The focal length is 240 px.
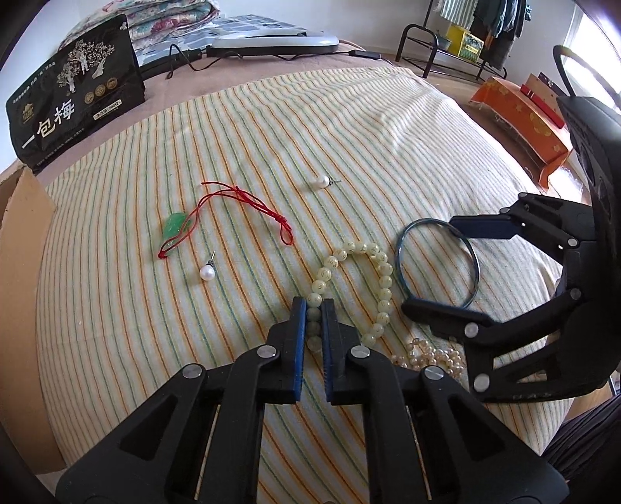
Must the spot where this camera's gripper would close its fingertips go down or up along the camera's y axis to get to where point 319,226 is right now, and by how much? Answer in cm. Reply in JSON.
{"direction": "up", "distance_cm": 4.6}

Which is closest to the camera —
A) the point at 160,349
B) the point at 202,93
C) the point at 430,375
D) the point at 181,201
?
the point at 430,375

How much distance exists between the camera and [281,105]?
0.212m

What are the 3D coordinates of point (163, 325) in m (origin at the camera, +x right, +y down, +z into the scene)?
(-0.080, 0.044, 0.107)

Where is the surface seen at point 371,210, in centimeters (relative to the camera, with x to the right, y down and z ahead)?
(4.0, -2.3, 15.6)

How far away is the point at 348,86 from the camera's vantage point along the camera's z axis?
24.8 cm

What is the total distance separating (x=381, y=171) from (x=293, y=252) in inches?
3.87

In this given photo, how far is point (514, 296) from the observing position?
0.135 meters

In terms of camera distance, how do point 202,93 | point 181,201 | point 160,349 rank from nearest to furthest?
point 160,349 < point 181,201 < point 202,93

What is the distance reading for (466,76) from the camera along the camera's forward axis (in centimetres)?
165.9

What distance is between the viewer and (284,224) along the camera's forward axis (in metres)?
0.139

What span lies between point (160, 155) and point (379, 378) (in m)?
0.220

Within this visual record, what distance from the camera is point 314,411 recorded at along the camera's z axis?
9.6 centimetres

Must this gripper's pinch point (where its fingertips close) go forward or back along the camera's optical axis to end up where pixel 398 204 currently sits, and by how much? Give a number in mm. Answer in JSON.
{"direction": "forward", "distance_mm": 32}

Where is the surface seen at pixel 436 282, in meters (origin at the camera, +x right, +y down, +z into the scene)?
(0.079, 0.024, 0.137)

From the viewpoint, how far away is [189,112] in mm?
202

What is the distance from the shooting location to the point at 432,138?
0.216m

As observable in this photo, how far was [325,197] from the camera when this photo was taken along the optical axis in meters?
0.158

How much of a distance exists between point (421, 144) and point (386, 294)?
164mm

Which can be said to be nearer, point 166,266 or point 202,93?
point 166,266

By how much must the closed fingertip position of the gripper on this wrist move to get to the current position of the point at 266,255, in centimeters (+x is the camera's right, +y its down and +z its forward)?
(-2.5, -2.9, 0.3)

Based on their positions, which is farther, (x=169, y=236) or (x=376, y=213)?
(x=376, y=213)

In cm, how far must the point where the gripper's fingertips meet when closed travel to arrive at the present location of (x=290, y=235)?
4.3

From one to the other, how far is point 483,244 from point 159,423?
22.0cm

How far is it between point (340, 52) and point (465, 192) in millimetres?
394

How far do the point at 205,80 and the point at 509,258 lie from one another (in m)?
0.417

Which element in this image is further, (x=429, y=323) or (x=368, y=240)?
(x=368, y=240)
